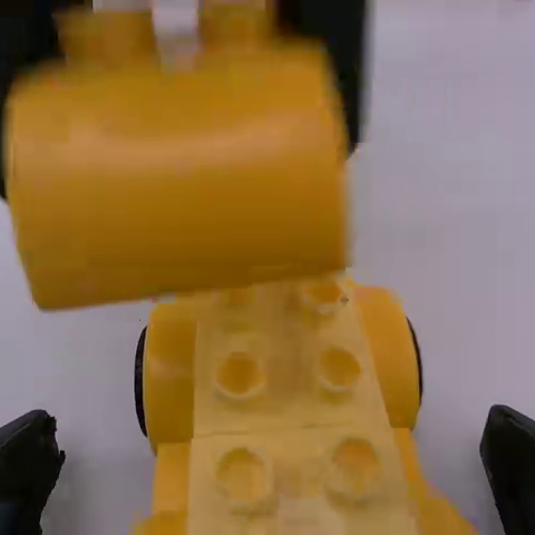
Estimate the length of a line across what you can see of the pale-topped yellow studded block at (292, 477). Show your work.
Physical size ≈ 2.9 cm
Opposite edges: (190, 477), (402, 477)
Size in the image = 402 − 190 = 212 px
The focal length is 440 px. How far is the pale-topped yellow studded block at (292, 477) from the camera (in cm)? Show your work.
Distance from the camera = focal length × physical size / size in the image = 440 × 2.9 / 212 = 6.0 cm
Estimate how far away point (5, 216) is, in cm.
16.9
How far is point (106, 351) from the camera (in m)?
0.127
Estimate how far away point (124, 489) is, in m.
0.102
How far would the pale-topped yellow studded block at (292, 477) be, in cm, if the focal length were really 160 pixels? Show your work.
Distance from the camera = focal length × physical size / size in the image = 160 × 2.9 / 212 = 2.2 cm
